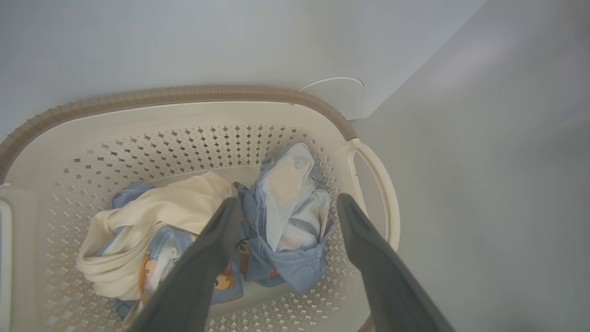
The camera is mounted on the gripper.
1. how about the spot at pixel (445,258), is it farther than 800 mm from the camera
nope
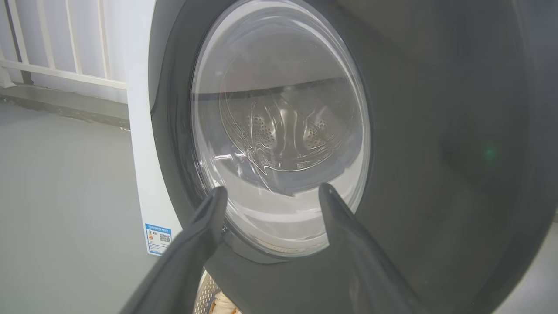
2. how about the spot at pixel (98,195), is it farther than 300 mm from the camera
yep
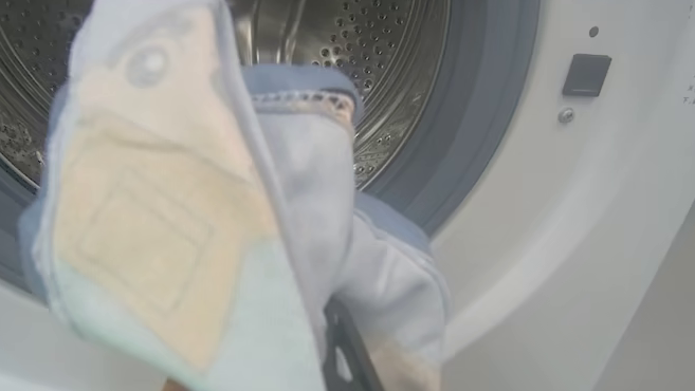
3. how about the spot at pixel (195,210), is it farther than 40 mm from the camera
yep
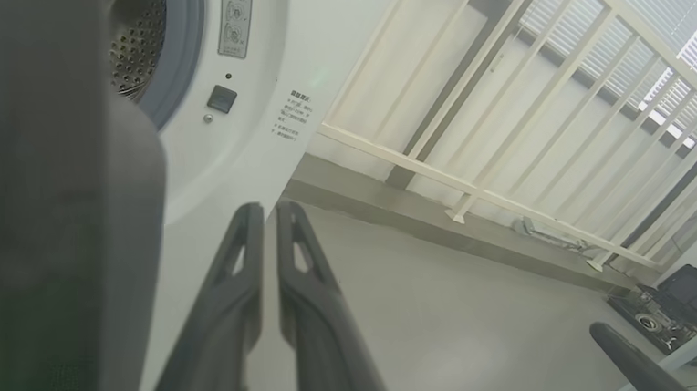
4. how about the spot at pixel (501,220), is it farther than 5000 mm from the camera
nope
